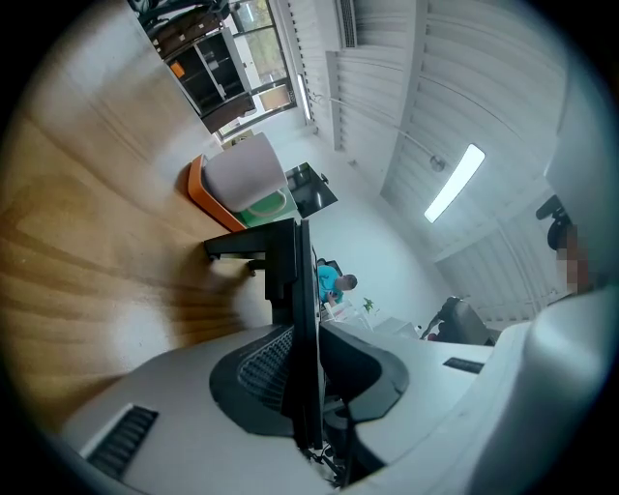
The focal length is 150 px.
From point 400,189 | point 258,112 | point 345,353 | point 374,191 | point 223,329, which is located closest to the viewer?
point 345,353

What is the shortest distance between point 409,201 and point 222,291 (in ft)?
9.755

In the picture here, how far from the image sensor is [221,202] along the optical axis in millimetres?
164

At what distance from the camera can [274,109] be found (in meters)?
3.301

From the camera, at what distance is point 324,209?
9.070ft

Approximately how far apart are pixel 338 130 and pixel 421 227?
288.4 centimetres

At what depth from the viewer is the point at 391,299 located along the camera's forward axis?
209.2 cm

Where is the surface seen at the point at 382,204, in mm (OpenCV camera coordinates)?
(1461, -795, 2699)

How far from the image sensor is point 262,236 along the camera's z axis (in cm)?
11.8

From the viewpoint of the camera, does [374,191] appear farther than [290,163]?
No

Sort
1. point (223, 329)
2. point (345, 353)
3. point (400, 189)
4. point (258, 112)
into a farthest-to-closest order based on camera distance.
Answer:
point (258, 112) > point (400, 189) > point (223, 329) > point (345, 353)

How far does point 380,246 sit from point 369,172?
1680mm

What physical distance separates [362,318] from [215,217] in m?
1.428

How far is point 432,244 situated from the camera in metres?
2.151

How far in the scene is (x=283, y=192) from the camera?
22.4cm

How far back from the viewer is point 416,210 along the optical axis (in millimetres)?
2215

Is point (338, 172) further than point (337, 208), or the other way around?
point (338, 172)

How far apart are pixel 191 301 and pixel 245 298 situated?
8.4cm

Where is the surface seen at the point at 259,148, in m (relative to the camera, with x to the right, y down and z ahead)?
(-0.058, -0.111, 0.147)

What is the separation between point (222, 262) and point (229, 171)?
10.8 cm

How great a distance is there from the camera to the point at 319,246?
98.63 inches

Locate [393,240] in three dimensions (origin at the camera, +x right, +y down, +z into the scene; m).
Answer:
(1.501, -0.067, 2.416)

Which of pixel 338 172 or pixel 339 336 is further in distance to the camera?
pixel 338 172
